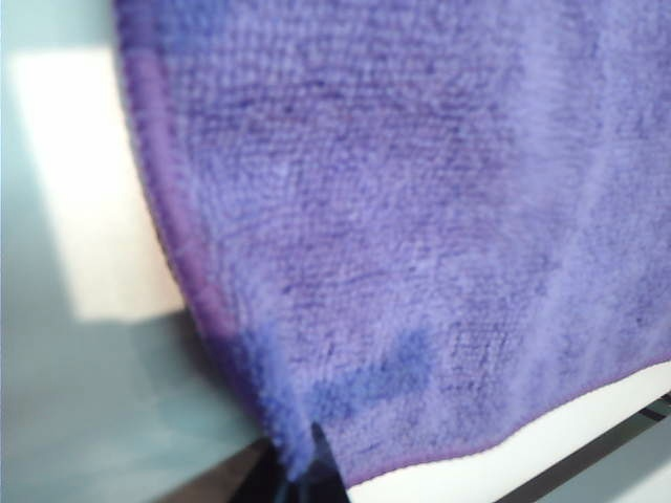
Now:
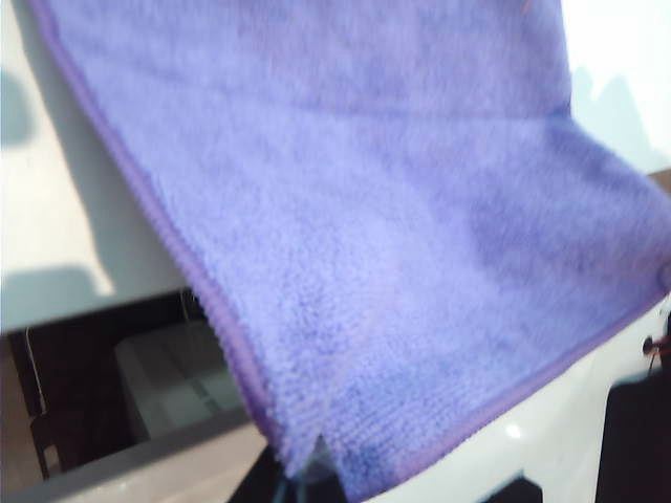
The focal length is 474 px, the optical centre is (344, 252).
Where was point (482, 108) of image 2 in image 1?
out of view
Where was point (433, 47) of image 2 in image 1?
out of view
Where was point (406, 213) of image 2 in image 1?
out of view
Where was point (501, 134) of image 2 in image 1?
out of view
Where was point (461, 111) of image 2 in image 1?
out of view
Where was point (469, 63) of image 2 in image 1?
out of view
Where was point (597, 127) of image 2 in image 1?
out of view
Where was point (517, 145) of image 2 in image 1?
out of view
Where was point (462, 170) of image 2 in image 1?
out of view
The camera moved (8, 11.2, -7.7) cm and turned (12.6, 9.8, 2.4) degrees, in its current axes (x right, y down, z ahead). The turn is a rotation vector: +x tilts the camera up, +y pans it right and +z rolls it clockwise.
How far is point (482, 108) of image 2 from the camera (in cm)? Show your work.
Same point in image 1: out of view, so can't triangulate
Depth: about 26.6 cm
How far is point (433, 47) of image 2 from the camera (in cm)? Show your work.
Same point in image 1: out of view, so can't triangulate
Depth: about 24.4 cm
